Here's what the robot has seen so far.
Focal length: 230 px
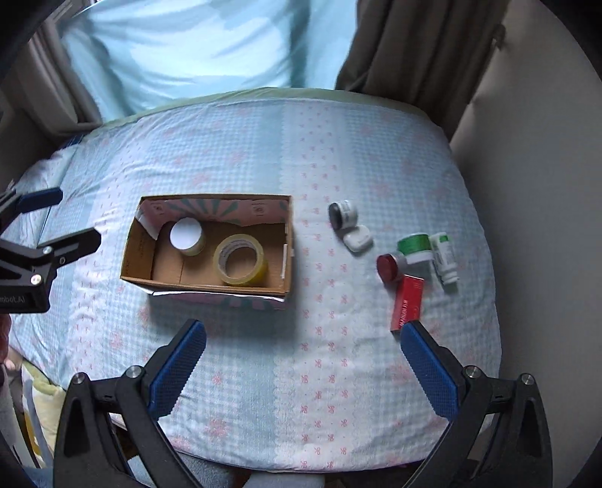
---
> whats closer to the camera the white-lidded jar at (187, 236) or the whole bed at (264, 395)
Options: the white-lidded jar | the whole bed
the whole bed
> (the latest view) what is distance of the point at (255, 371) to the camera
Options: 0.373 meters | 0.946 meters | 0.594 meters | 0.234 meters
0.373 meters
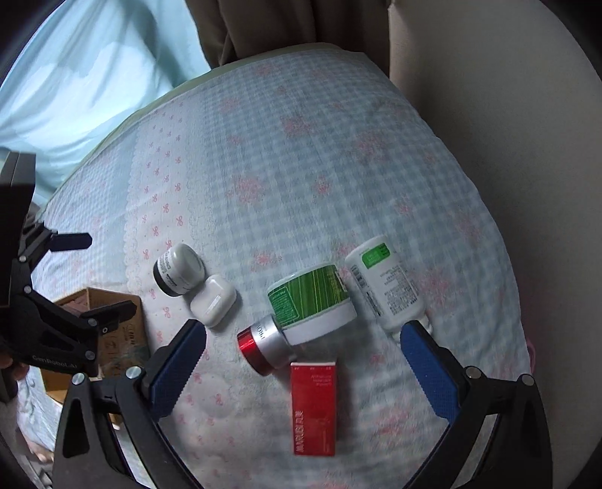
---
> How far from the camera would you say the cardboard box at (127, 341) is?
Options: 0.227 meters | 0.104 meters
0.227 meters
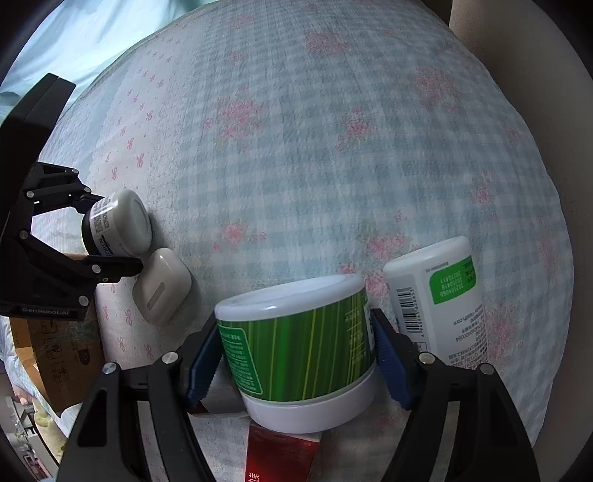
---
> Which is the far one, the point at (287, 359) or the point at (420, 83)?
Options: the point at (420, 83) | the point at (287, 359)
the point at (420, 83)
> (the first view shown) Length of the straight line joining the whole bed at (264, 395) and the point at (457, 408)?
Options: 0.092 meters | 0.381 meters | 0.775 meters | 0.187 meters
0.381 meters
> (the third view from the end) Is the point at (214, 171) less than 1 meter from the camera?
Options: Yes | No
Yes
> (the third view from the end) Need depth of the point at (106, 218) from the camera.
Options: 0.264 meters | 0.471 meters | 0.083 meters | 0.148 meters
0.471 meters
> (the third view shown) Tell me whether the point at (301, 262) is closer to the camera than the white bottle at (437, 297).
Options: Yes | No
No
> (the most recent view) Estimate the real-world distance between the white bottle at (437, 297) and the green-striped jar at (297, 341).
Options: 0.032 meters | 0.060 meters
0.060 meters
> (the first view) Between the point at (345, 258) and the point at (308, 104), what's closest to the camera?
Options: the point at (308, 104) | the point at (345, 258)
the point at (345, 258)
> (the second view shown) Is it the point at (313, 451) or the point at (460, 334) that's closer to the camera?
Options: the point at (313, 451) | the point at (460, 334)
the point at (313, 451)
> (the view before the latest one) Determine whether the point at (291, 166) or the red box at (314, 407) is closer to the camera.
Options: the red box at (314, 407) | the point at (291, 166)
the red box at (314, 407)
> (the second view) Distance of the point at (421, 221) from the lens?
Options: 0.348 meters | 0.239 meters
0.239 meters
